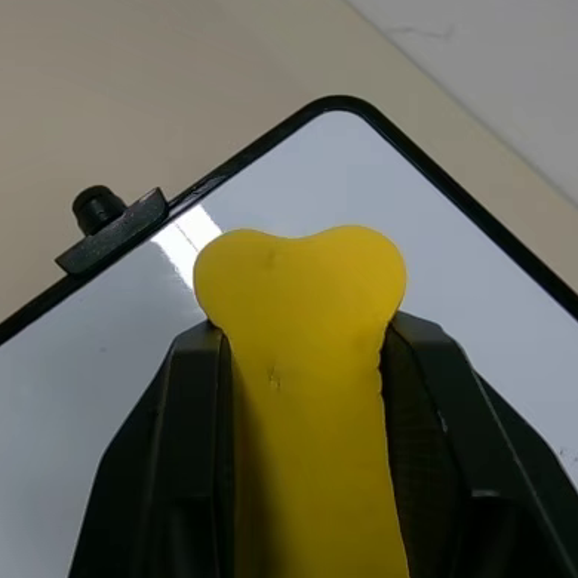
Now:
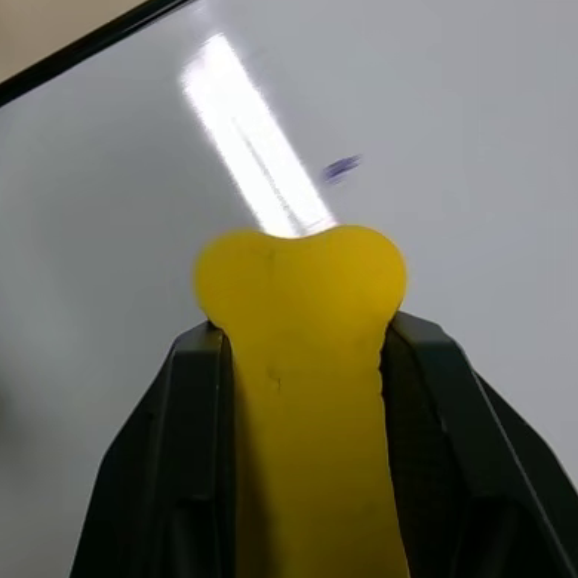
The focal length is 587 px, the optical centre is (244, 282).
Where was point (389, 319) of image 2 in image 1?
on the gripper
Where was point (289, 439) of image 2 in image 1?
moved
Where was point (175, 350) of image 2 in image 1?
on the gripper
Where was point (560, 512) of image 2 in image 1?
on the gripper
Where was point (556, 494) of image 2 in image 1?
on the gripper
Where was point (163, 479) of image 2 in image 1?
on the gripper
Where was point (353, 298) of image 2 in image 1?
moved
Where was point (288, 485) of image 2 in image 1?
moved
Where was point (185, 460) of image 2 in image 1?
on the gripper
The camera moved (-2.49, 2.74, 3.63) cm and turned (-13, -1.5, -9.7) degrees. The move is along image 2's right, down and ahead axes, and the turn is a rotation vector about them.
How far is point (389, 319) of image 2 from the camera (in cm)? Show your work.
Same point in image 1: it moves with the camera, so can't triangulate
Depth ≈ 9.1 cm
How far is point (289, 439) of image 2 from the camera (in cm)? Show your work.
Same point in image 1: it moved, so can't triangulate
Depth ≈ 8.6 cm
